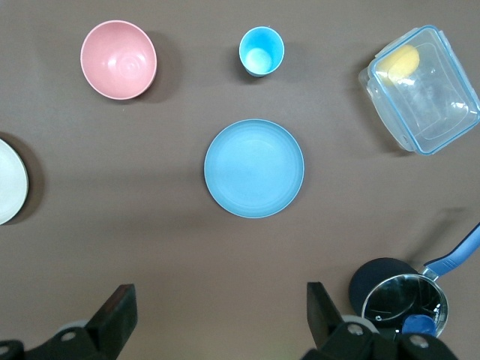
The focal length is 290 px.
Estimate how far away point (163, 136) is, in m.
0.584
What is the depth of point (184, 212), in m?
0.610
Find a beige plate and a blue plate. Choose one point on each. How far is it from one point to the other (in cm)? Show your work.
Beige plate: pixel (9, 181), depth: about 57.9 cm
Blue plate: pixel (254, 169), depth: about 59.1 cm
Difference across the image: about 49.5 cm
Depth difference = 59.1 - 57.9 = 1.2 cm
Total distance = sqrt(difference across the image^2 + depth difference^2) = sqrt(49.5^2 + 1.2^2) = 49.5 cm
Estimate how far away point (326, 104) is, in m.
0.574
